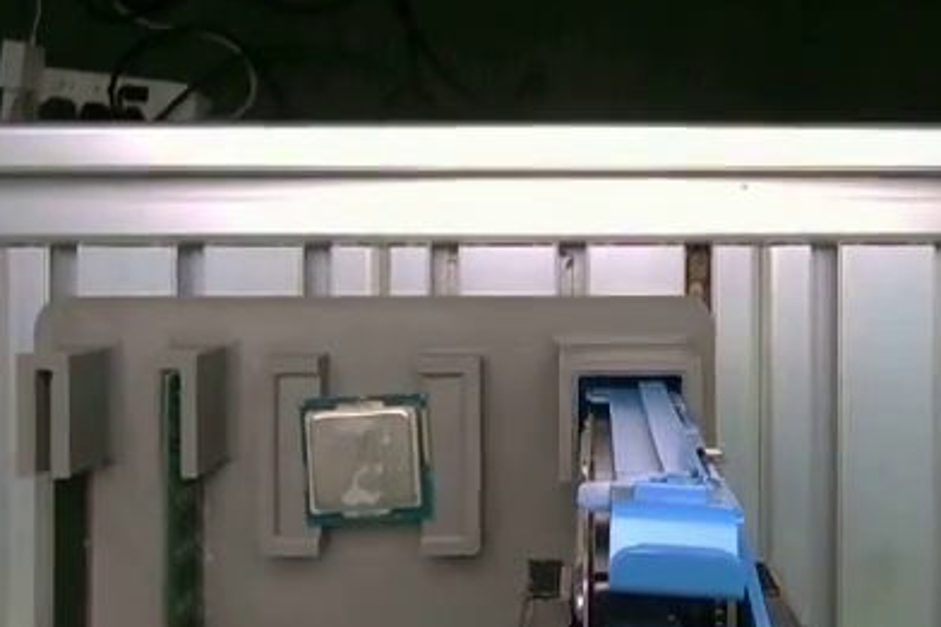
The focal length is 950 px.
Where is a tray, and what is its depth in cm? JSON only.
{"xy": [493, 342], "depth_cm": 28.6}
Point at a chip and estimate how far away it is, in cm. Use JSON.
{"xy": [363, 460], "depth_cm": 27.5}
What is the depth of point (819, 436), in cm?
30.0
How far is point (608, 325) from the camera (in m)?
0.288
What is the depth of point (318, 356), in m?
0.278
